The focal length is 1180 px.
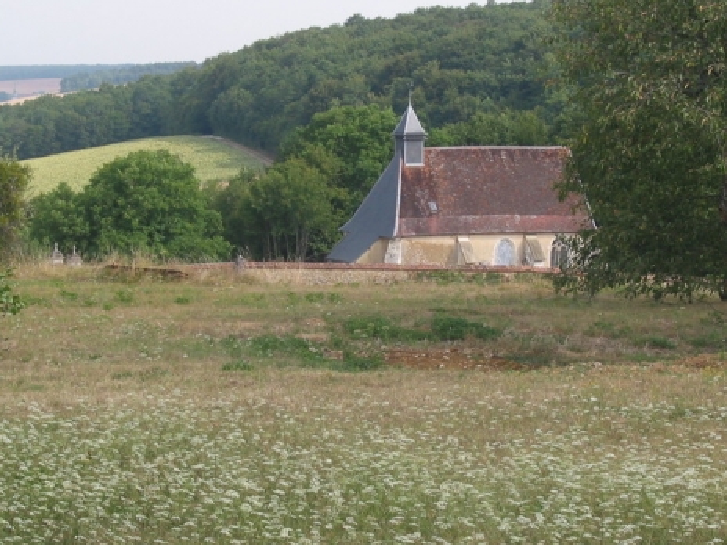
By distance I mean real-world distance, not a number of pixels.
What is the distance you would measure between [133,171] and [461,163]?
67.4 ft

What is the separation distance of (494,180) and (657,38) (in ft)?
156

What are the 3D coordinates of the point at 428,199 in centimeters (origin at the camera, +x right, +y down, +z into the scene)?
(365, -408, 6636)

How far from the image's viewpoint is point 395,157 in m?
68.0

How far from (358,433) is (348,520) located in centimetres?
374

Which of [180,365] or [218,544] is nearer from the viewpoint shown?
[218,544]

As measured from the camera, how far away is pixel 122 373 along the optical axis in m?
19.6

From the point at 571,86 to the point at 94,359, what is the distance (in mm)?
10338

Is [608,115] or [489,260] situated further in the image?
[489,260]

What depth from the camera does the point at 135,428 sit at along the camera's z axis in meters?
14.0

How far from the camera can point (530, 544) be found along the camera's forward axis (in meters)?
9.63

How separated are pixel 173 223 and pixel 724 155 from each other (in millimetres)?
57811

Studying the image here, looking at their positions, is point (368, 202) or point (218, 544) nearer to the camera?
point (218, 544)

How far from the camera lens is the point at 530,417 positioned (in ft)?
49.3

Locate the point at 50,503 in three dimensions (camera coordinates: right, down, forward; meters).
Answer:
(-2.80, 2.07, 10.63)

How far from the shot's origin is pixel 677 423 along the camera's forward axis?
14.6m

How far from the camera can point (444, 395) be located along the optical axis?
1687 cm

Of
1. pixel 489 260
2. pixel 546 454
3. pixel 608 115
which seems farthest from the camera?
pixel 489 260

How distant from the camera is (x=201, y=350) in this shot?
22.8 meters

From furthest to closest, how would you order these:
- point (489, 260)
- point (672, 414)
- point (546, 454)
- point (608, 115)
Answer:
1. point (489, 260)
2. point (608, 115)
3. point (672, 414)
4. point (546, 454)

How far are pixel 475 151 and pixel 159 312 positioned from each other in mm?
41665

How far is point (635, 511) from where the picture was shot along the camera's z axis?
34.1 feet

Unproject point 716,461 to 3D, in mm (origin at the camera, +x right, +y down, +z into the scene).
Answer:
(3717, 1986, 12400)
